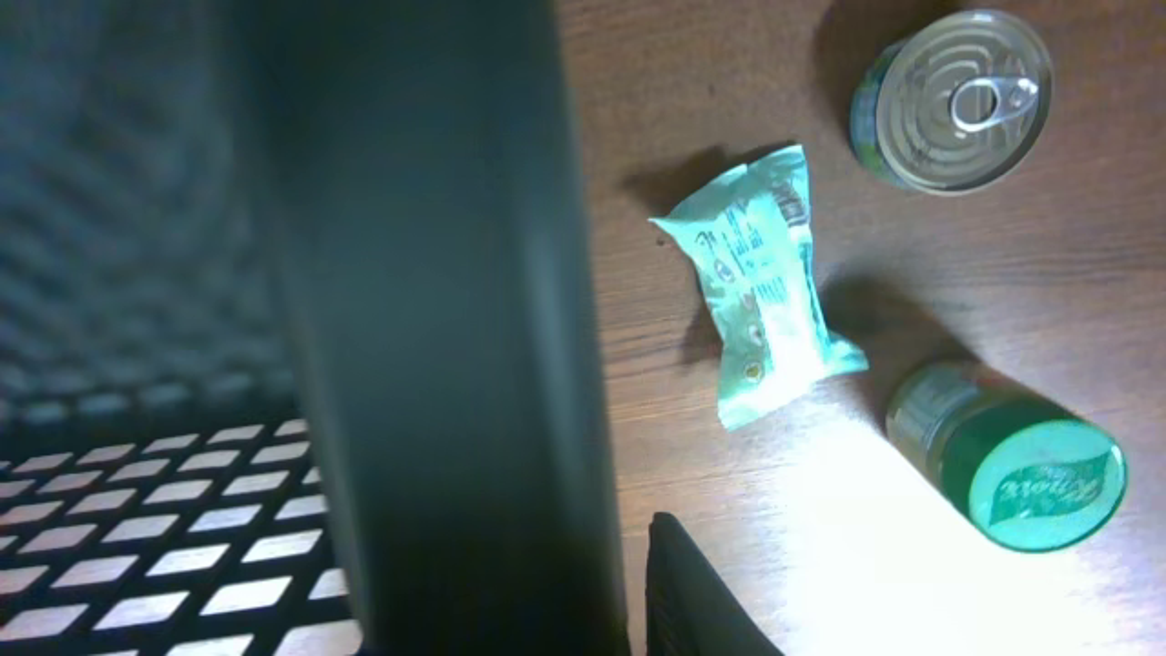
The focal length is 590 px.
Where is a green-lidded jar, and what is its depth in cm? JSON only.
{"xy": [1022, 463], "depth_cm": 25.1}
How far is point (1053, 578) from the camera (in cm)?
36.1
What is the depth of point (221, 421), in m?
0.324
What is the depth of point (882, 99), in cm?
26.1
